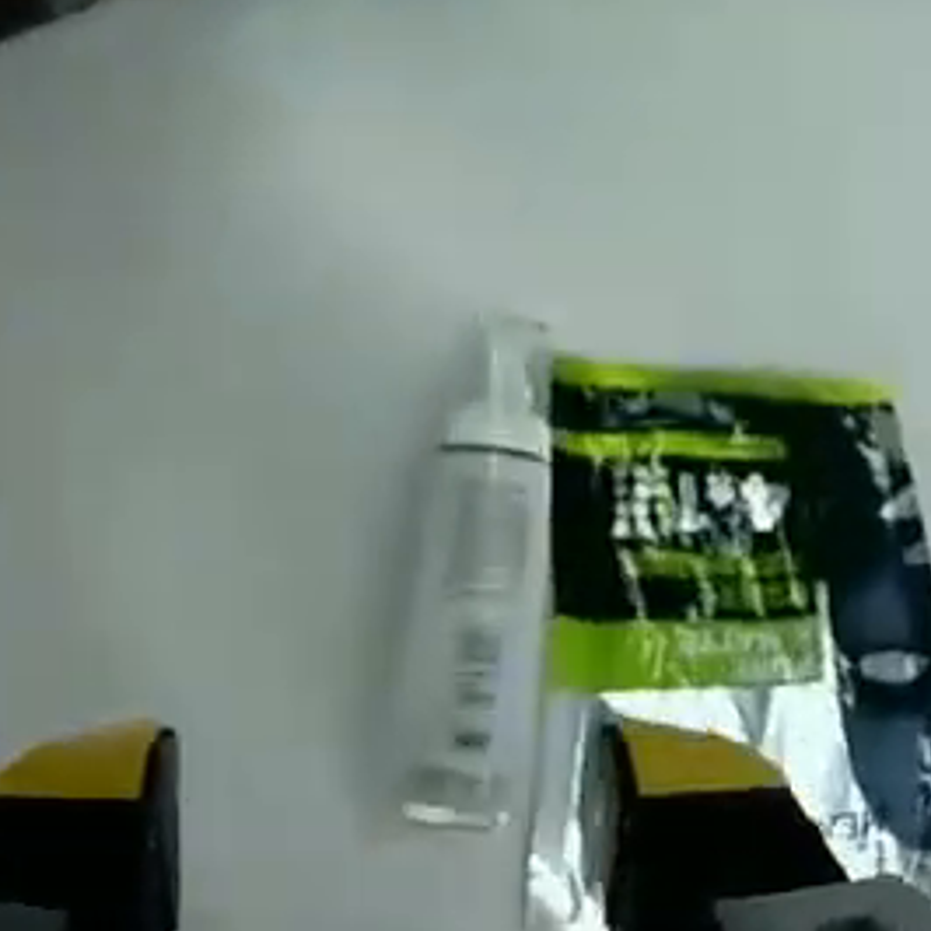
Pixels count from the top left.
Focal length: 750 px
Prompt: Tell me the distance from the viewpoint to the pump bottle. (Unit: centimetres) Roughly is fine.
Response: 15cm.

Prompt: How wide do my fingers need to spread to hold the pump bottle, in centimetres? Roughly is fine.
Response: 3cm.

